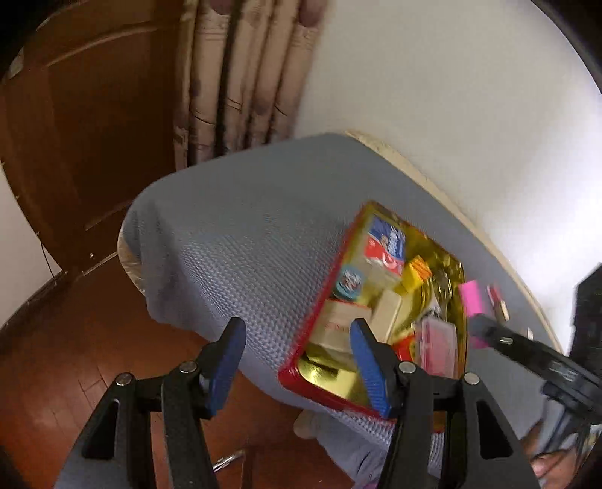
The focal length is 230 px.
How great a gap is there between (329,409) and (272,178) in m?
0.332

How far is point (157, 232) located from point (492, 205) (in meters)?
0.782

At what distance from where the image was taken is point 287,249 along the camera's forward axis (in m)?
0.281

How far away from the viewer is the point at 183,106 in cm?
46.9

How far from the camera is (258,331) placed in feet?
0.722

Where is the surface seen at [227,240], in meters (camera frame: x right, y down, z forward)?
(-0.083, -0.021, 0.267)

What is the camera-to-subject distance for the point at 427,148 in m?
0.523

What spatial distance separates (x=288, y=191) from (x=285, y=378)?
0.271 m

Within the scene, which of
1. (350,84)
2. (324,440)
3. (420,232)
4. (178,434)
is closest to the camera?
(178,434)

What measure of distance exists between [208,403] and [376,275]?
22.8cm

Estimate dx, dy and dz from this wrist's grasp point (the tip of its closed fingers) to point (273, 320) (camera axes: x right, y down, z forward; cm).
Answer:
(-2.3, 2.7, 9.5)

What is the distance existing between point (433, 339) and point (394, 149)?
1.911 feet

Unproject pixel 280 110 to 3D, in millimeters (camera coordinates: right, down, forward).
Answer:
(-57, -520, 691)

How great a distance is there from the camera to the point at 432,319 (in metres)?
0.219

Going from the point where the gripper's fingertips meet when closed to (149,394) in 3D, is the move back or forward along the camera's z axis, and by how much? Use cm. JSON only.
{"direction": "back", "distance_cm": 6.9}

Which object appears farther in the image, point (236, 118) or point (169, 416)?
point (236, 118)

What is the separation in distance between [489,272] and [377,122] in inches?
20.52

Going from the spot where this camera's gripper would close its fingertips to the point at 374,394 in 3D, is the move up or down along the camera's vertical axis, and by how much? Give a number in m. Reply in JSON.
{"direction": "down", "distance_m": 0.025}

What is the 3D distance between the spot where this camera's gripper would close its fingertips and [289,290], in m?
0.119

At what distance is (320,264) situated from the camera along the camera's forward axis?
0.917ft

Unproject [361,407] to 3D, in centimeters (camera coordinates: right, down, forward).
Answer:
(4.8, 11.3, 14.2)

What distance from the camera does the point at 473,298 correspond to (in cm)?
15.2

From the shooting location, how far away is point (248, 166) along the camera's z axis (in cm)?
36.7

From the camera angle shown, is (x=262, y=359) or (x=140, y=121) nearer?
(x=262, y=359)

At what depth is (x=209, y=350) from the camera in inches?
3.34

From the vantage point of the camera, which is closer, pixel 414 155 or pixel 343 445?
pixel 343 445

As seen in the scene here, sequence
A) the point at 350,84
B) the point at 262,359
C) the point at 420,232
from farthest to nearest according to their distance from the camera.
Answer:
the point at 350,84 > the point at 420,232 > the point at 262,359
